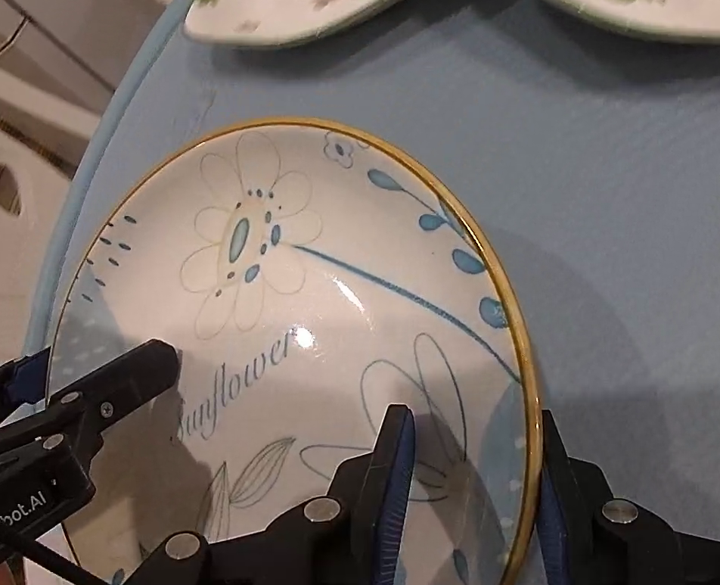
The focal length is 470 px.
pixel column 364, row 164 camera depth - 0.133 metres.
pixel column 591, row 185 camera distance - 0.160 metres.
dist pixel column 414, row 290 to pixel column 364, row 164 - 0.040 metres.
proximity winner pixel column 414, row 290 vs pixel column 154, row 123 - Pixel column 414, row 290.
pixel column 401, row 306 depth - 0.132 metres.
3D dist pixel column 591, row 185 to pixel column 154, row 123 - 0.260 metres.
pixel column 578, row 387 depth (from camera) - 0.144 metres.
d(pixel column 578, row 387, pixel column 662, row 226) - 0.069 metres.
